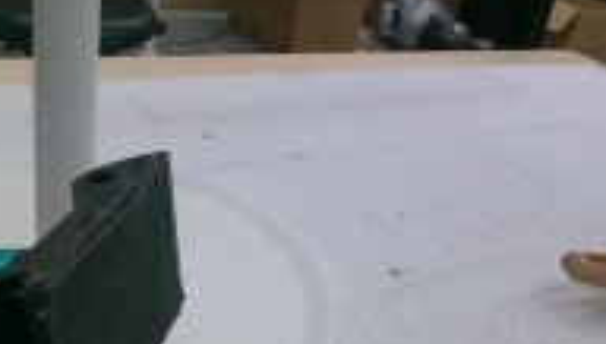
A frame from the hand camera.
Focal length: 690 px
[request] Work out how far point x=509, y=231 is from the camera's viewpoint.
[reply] 38.3 cm
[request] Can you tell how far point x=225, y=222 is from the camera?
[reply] 32.4 cm
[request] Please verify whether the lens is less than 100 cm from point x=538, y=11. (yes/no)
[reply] No
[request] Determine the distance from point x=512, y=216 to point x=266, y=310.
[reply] 18.9 cm
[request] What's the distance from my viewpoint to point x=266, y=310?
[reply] 27.4 cm
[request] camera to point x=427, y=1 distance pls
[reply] 265.4 cm
